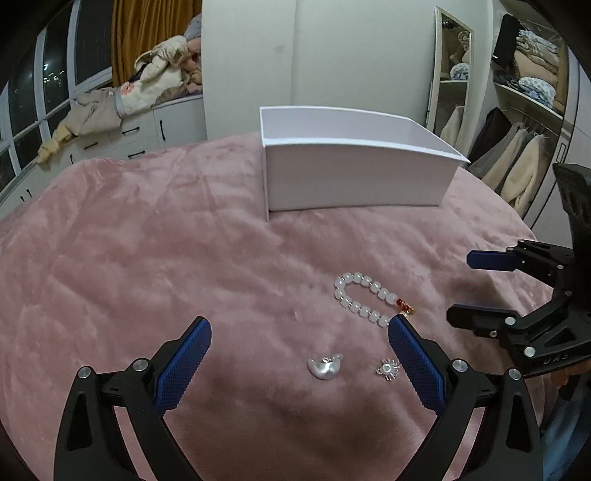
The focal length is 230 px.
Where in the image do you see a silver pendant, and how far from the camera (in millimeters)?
(325, 366), 160 millimeters

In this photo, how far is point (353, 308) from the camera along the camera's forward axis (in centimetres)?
20.2

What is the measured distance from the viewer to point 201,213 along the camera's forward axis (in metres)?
0.266

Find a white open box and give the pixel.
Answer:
(355, 174)

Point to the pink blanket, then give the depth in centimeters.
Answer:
[148, 259], 21.3 centimeters

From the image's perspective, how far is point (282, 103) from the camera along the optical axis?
837mm

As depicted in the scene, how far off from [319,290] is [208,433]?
6.27 inches

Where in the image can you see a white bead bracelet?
(360,298)

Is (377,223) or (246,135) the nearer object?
(377,223)

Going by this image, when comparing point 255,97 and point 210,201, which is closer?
point 210,201

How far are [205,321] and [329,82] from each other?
3.874 feet

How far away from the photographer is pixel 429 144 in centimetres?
31.3

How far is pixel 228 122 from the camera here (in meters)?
0.848

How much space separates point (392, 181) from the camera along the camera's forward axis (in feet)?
0.877

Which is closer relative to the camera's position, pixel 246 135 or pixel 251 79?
pixel 246 135

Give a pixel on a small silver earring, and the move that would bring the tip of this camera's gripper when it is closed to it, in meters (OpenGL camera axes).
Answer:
(388, 369), offset (0.074, -0.058, -0.027)

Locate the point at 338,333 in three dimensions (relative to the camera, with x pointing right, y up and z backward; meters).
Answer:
(0.036, -0.067, -0.184)

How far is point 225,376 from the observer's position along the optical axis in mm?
149

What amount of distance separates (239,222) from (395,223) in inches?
7.65

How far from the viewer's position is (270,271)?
22.1cm

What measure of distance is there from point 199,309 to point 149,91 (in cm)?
134.4

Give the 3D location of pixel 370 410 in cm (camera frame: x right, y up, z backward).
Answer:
(5.5, -11.6, -13.5)
